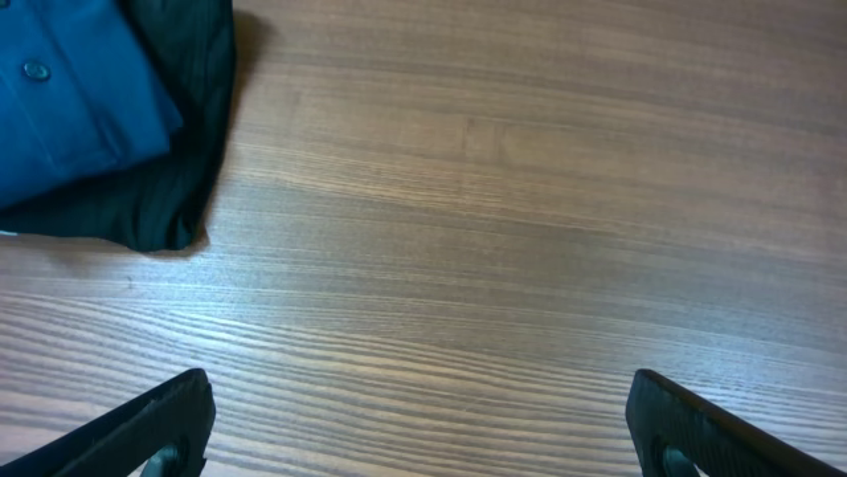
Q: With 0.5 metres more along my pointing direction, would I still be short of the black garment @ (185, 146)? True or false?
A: False.
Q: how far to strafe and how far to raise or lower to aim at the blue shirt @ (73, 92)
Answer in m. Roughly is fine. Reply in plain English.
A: Aiming the tool tip at the blue shirt @ (73, 92) without moving forward requires 0.23 metres left and 0.04 metres up.
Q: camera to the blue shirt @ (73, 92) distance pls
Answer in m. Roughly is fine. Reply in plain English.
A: From the look of it, the blue shirt @ (73, 92) is 0.28 metres from the camera.
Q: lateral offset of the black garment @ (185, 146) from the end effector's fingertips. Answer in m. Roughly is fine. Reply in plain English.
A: To line the gripper up with the black garment @ (185, 146), it needs to move 0.19 metres left.
